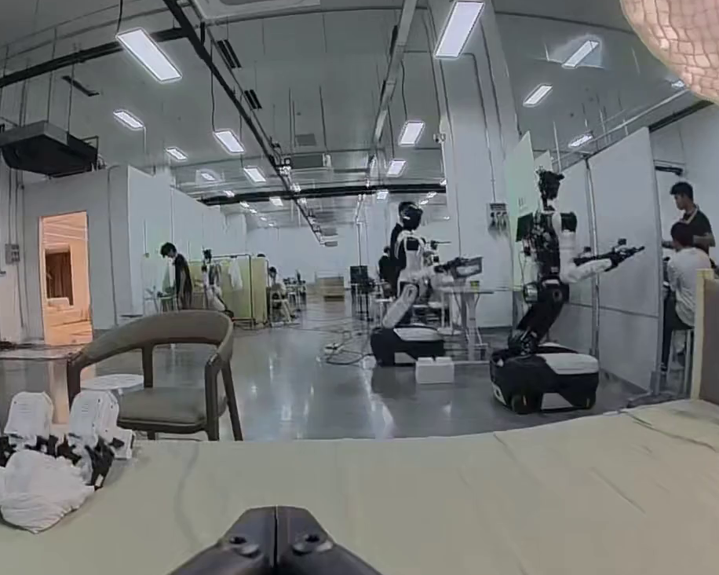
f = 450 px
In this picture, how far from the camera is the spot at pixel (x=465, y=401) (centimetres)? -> 302.5 centimetres
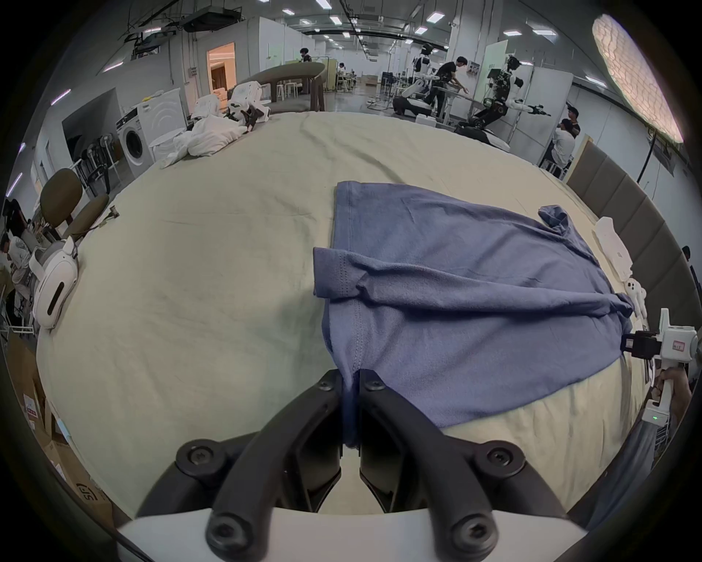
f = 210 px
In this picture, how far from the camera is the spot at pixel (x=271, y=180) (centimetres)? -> 29.1 centimetres
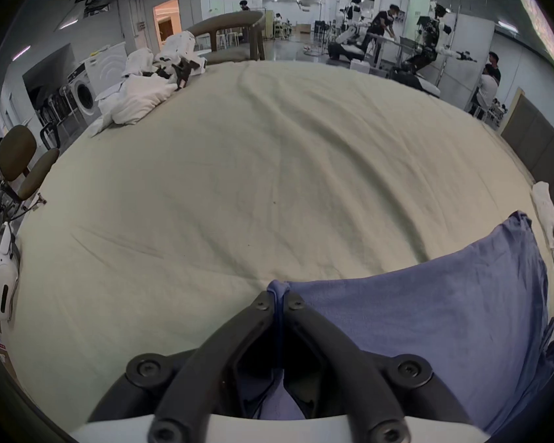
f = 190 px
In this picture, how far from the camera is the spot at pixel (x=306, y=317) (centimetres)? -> 8.0 centimetres
